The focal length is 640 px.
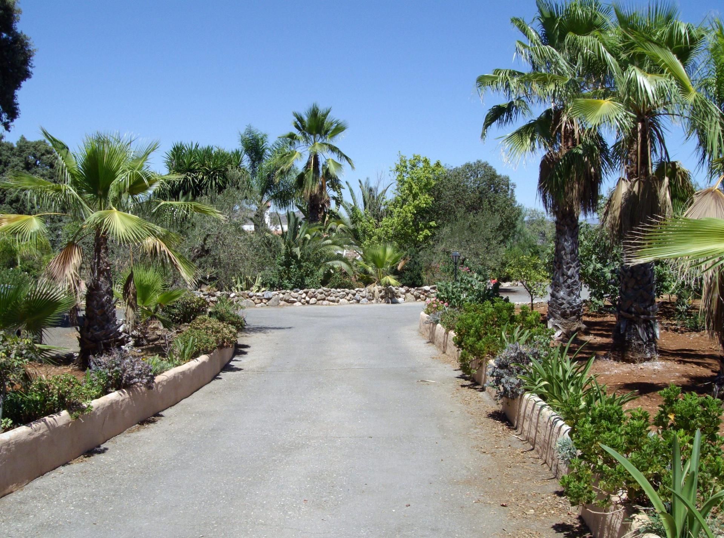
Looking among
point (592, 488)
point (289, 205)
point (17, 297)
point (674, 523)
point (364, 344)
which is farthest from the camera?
point (289, 205)

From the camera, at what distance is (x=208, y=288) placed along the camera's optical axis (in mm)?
24609

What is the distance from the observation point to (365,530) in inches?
187

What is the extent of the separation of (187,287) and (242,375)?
5.06m

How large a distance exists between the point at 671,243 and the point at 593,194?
8.50 m

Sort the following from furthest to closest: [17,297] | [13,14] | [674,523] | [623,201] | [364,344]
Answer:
[13,14]
[364,344]
[623,201]
[17,297]
[674,523]

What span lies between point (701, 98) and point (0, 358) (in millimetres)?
7436

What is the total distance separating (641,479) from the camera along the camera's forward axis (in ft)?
12.3

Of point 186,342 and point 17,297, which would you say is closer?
point 17,297

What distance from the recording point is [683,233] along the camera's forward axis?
4609mm

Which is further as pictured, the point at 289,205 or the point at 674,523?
the point at 289,205

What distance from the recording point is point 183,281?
1605 centimetres

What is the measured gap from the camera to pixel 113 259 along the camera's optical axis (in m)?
17.6

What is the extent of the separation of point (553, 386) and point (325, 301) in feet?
66.7

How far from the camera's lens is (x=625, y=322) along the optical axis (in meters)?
10.6

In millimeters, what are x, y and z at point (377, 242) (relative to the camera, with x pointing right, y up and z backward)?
(774, 1334, -31438)

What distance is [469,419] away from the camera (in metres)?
8.23

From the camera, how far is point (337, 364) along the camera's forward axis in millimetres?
12320

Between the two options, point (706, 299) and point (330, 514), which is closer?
point (330, 514)

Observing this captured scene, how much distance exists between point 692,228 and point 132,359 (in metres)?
6.43

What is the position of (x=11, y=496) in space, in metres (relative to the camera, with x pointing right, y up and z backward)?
(-2.93, -1.90, -5.32)

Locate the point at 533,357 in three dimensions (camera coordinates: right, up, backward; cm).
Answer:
(214, -110, -795)

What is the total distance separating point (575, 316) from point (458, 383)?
4.87 metres
